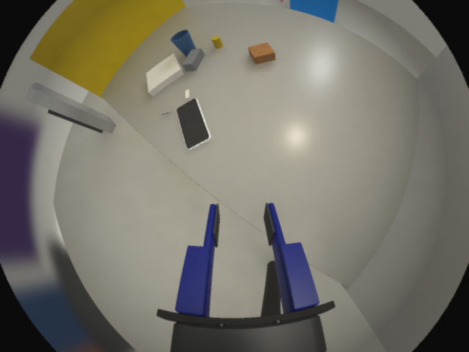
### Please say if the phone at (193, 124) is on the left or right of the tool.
left

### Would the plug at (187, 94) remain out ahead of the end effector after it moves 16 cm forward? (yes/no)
yes

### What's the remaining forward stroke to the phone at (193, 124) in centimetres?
29.7 cm

